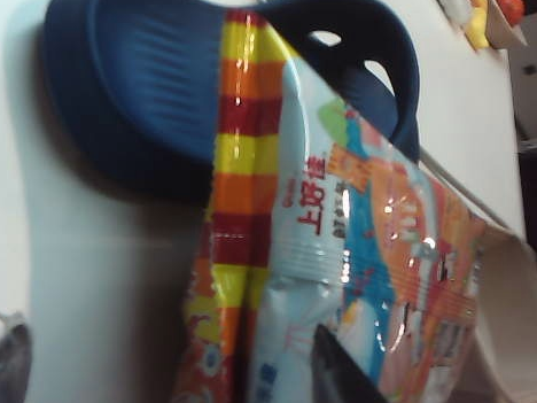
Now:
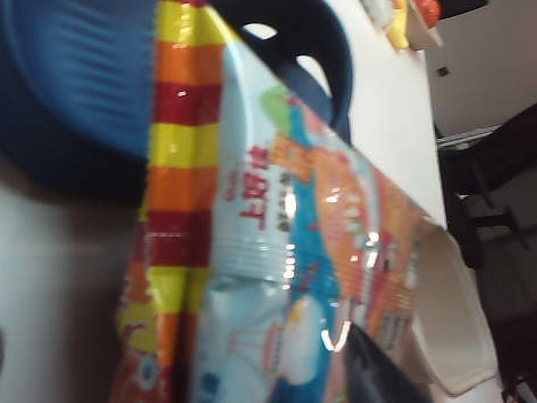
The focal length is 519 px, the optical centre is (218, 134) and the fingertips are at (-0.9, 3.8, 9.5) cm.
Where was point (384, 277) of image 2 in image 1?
[441, 285]
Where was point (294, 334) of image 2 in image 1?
[348, 334]
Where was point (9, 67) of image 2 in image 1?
[93, 81]
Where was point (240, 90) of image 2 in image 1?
[299, 104]
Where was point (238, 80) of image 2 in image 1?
[296, 95]
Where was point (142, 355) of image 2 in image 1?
[207, 344]
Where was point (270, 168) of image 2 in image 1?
[326, 177]
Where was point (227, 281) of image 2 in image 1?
[284, 281]
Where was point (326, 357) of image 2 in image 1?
[380, 358]
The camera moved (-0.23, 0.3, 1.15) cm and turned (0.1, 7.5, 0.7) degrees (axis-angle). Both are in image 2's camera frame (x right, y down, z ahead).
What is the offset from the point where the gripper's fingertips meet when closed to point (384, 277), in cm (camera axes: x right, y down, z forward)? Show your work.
Same point in image 1: (441, 285)
Lens distortion: small, but the point shifts too little to triangulate reliably
Estimated depth ≈ 15.6 cm
Right of the camera = (x - centre x) × depth / focal length = (384 - 218) × 15.6 / 519 = 5.0 cm
Down from the camera = (y - centre y) × depth / focal length = (277 - 134) × 15.6 / 519 = 4.3 cm
Offset = (right, down, depth) - fingertips = (5.0, 4.3, 15.6) - (-0.9, 3.8, 9.5) = (5.9, 0.5, 6.1) cm
Would closing now pinch that exact spot? no
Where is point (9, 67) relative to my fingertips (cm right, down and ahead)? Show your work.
Same point in image 1: (93, 81)
Lens distortion: small
With the camera's turn undone = (93, 81) rotated by (-0.1, -7.5, -0.7) degrees = (18, 82)
Parallax in y = 82 - 67 = 15 px
Pixels from centre = 82 - 134 = -52 px
Depth = (focal length × move down - pixels from centre × move ahead) / parallax = (519 × 0.3 - (-52) × 1.15) / 15 = (155.7 - (-59.8)) / 15 = 215.5 / 15 = 14.4 cm
Right of the camera = (x - centre x) × depth / focal length = (9 - 218) × 14.4 / 519 = -5.8 cm
Down from the camera = (y - centre y) × depth / focal length = (67 - 134) × 14.4 / 519 = -1.9 cm
Offset = (right, down, depth) - fingertips = (-5.8, -1.9, 14.4) - (-0.9, 3.8, 9.5) = (-4.9, -5.7, 4.9) cm
Would closing now pinch that exact spot? no
